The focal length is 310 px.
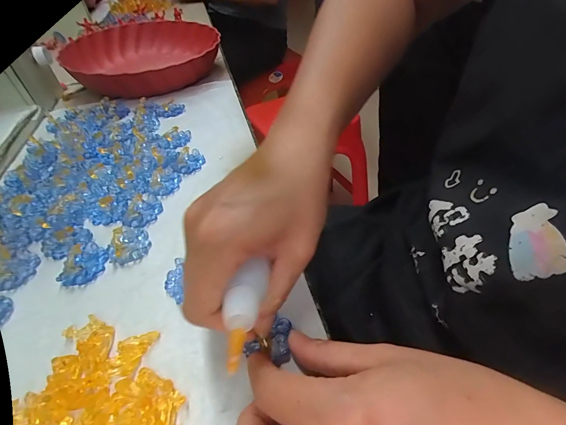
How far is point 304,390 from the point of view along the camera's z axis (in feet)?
0.40

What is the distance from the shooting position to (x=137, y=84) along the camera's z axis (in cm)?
42.7

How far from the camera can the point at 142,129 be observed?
369 mm

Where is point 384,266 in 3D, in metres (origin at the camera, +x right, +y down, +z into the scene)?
(0.102, 0.054, 0.314)

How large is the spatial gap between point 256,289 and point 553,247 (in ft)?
0.42

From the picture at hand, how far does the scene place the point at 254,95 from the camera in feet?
3.96

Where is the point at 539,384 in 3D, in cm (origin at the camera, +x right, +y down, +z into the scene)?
(12.2, 8.2, 14.9)

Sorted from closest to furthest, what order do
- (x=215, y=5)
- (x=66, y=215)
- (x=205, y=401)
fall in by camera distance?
1. (x=205, y=401)
2. (x=66, y=215)
3. (x=215, y=5)

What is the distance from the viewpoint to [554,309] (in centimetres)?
13.4

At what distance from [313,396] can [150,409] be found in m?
0.09

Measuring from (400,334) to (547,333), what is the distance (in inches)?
5.79

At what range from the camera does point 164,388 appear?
0.17m

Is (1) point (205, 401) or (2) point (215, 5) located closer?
(1) point (205, 401)

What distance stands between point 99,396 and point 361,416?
139mm

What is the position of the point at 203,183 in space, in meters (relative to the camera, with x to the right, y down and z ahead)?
(-0.077, -0.028, 0.305)

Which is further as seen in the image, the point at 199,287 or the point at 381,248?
the point at 381,248

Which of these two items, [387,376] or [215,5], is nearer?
[387,376]

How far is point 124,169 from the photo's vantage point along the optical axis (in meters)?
0.31

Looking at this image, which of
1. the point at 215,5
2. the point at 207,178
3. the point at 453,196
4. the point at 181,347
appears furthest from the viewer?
the point at 215,5

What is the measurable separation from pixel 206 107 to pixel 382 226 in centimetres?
27.6

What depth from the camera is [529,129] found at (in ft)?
0.52

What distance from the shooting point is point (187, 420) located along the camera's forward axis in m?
0.16

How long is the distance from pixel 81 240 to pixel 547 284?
296 millimetres
